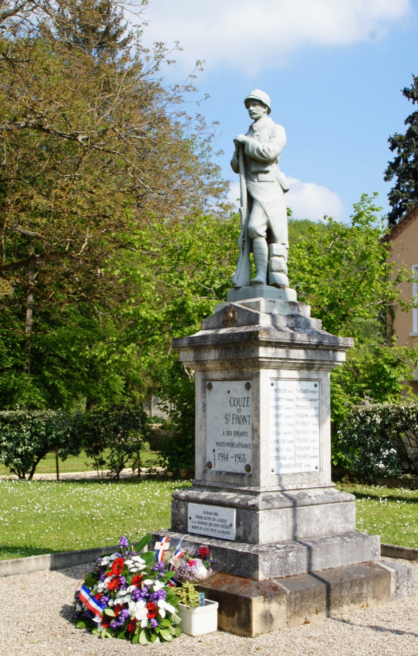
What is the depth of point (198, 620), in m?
5.402
